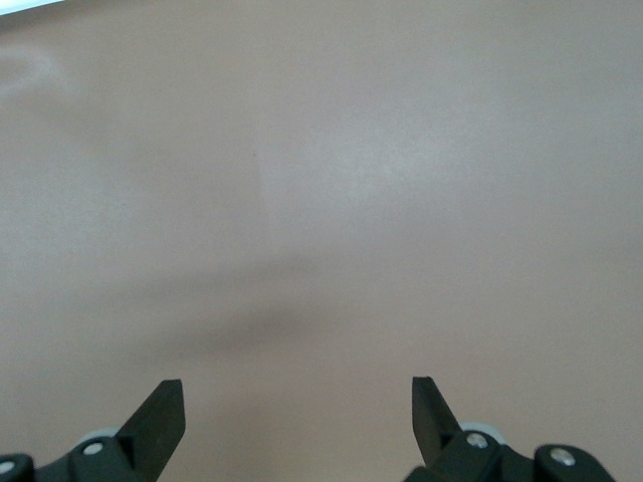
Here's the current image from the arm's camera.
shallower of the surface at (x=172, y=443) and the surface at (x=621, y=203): the surface at (x=172, y=443)
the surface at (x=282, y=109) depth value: 0.62 meters
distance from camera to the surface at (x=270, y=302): 0.64 meters
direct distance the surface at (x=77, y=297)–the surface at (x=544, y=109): 0.81 meters
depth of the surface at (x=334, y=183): 0.62 meters
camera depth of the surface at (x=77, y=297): 0.64 meters
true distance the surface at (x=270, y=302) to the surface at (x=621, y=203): 0.58 meters
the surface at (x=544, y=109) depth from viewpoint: 0.60 meters
